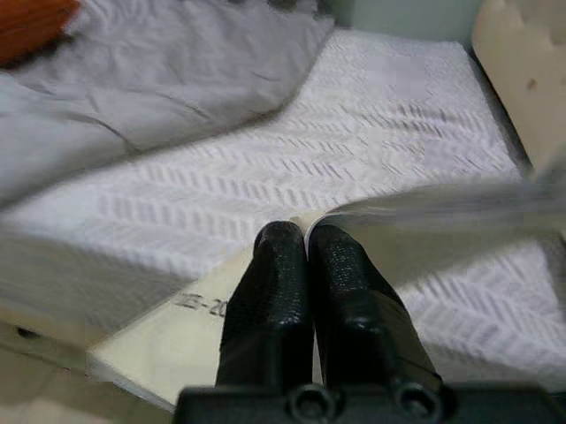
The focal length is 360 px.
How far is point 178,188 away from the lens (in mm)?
485

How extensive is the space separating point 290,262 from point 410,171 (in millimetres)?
533

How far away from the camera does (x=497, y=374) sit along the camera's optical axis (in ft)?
1.294

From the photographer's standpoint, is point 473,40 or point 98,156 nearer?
point 98,156

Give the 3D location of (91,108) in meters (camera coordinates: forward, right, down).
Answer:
(0.505, -0.269, -0.143)

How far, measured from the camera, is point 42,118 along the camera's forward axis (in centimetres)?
48.5

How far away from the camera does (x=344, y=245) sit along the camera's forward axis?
0.077 metres

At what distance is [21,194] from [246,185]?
27.7 cm

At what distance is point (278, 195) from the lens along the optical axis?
0.493 meters

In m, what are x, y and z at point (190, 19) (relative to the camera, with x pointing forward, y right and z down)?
(0.920, -0.236, -0.489)

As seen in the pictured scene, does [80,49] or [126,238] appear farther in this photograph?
[80,49]

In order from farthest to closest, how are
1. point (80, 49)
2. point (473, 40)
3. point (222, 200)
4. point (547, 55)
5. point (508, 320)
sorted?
point (473, 40) > point (80, 49) > point (547, 55) > point (222, 200) > point (508, 320)

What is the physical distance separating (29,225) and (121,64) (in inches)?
16.34

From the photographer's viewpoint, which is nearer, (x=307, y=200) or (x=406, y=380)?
(x=406, y=380)

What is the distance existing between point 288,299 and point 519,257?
0.488 metres

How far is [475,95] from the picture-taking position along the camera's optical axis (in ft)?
2.585

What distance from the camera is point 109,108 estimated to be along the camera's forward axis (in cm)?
50.7

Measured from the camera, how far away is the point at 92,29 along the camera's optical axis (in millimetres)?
833

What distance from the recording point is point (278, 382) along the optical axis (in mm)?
60

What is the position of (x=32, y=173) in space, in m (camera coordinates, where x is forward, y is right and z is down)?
(0.441, -0.308, -0.044)

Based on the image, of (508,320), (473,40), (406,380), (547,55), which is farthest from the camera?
(473,40)

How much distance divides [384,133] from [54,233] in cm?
52.6

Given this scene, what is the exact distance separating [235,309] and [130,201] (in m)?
0.435
